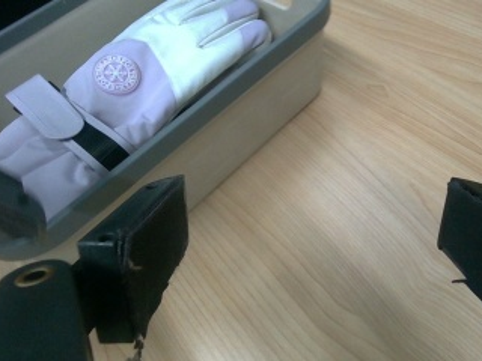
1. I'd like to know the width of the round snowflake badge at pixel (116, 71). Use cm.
Around 2.9 cm across.
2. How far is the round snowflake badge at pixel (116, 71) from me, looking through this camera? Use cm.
It's roughly 22.6 cm from the lens.
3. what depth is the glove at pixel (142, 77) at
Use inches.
The depth is 9.1 in.
